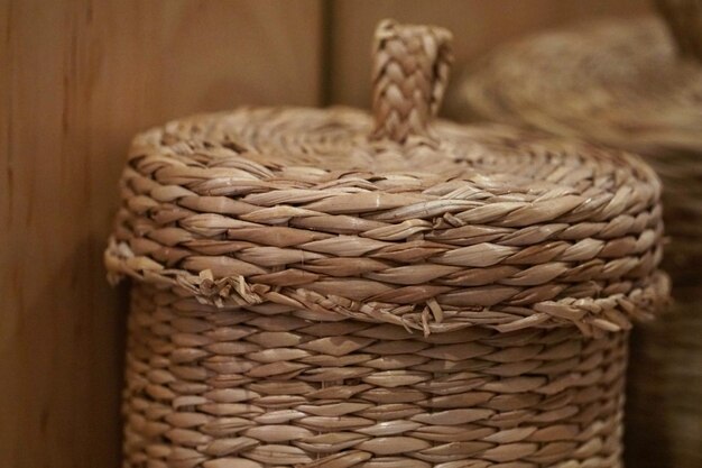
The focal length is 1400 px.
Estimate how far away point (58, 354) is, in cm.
60.4
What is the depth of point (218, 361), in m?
0.54
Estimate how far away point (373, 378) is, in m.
0.53
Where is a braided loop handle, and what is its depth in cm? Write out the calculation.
Location: (408, 79)
Edge pixels: (398, 141), (417, 26)
Span in the image = √((417 − 398)² + (141 − 26)²) = 117 px
Physical span ≈ 5.1 cm
Distance from the camera = focal length × physical span / span in the image = 1400 × 5.1 / 117 = 61.0 cm
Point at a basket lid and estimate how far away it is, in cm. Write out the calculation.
Location: (393, 210)
Edge pixels: (123, 192), (662, 232)
Span in the image = √((662 − 123)² + (232 − 192)²) = 540 px
Physical span ≈ 20.6 cm
Distance from the camera = focal length × physical span / span in the image = 1400 × 20.6 / 540 = 53.4 cm
